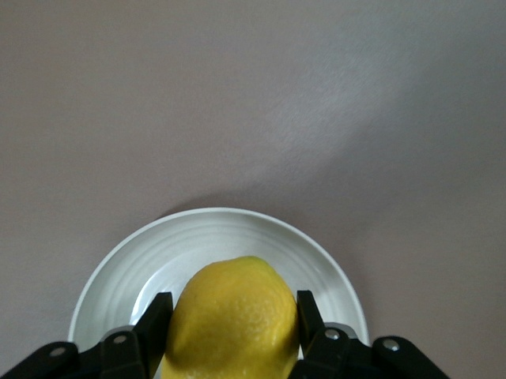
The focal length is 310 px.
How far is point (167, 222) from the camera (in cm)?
20.0
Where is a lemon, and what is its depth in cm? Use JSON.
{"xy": [234, 329], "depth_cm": 11.5}
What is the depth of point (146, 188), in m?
0.22
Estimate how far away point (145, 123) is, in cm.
22.1
